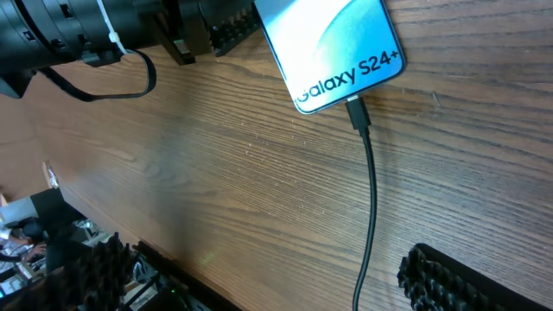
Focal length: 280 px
In end-effector terms, how much left/right and up/down until the tool tip points at the phone located at x=333, y=40? Reply in plain English. -> 3.8cm right and 6.3cm up to line up with the phone located at x=333, y=40.
What's the camera depth reading for the phone located at x=333, y=40? Answer in a sentence. -> It's about 18.3cm away.
